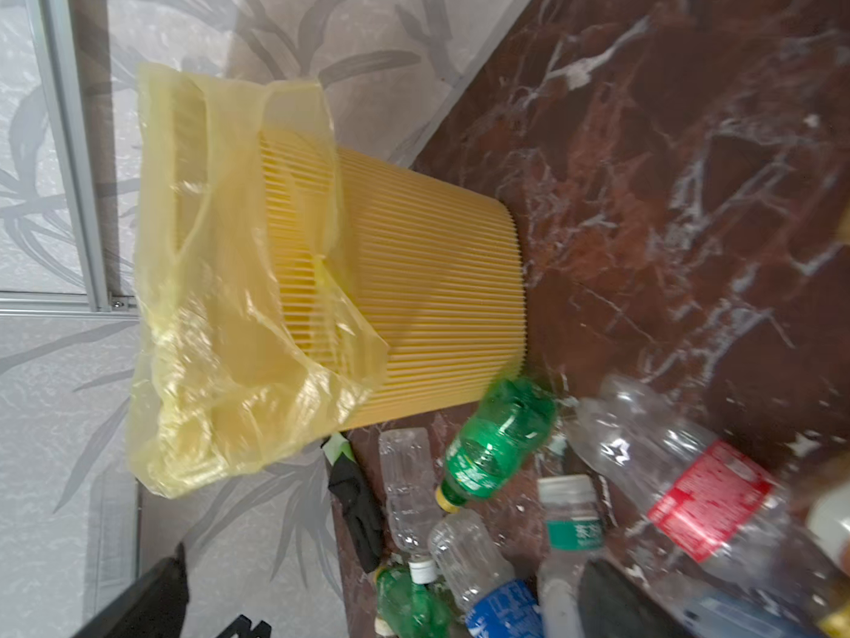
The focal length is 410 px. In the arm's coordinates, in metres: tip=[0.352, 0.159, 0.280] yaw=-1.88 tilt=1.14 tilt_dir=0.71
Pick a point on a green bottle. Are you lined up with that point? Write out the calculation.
Green bottle: at (507, 428)
Where the gripper would land, going straight down: (808, 448)
Error right in the picture ≈ -0.164 m
Error up in the picture ≈ -0.008 m (measured in the arm's xy plane; from this camera angle, the point appears above the landing spot)
Picture right, in the arm's axes = (cos(yaw), sin(yaw)) = (cos(-1.88), sin(-1.88)) = (-0.304, -0.953)
Picture up, in the arm's axes = (-sin(yaw), cos(yaw)) = (0.953, -0.304)
Move = error right * picture right + error up * picture up = -0.164 * (-0.304, -0.953) + (-0.008) * (0.953, -0.304) = (0.042, 0.159) m
Target = tip + move = (0.352, 0.159) + (0.042, 0.159) = (0.394, 0.318) m
Length of the move = sqrt(0.042^2 + 0.159^2) = 0.164 m
Lined up (within 0.02 m)? 0.164 >= 0.02, so no
